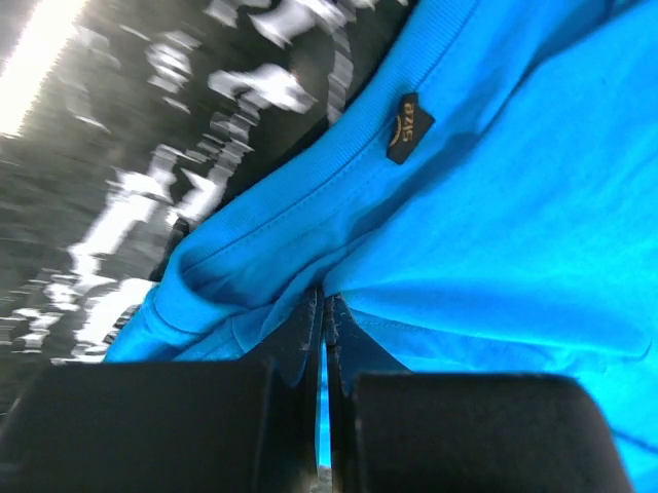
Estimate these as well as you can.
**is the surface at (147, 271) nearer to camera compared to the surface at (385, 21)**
no

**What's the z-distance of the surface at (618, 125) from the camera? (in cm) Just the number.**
13

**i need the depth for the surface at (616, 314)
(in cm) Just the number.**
18

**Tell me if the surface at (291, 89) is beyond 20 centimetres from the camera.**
no

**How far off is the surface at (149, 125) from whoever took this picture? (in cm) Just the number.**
10

